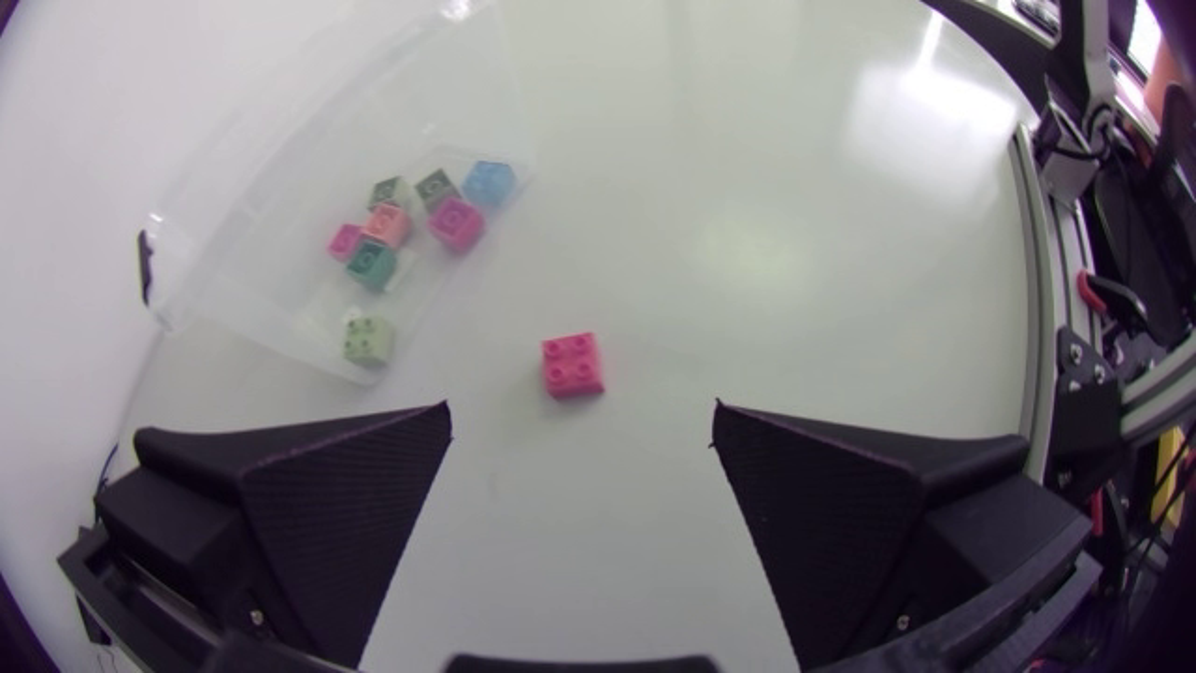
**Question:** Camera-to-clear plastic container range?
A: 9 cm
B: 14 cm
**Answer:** B: 14 cm

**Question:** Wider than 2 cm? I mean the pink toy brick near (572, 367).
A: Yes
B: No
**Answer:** A: Yes

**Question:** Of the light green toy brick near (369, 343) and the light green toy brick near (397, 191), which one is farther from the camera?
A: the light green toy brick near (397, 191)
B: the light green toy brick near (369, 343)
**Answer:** B: the light green toy brick near (369, 343)

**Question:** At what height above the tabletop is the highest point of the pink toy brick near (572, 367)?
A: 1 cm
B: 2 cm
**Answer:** B: 2 cm

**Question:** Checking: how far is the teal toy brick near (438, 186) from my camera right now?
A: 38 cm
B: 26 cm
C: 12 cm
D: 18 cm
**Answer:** B: 26 cm

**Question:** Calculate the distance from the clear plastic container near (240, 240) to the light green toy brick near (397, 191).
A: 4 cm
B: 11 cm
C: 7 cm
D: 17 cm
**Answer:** B: 11 cm

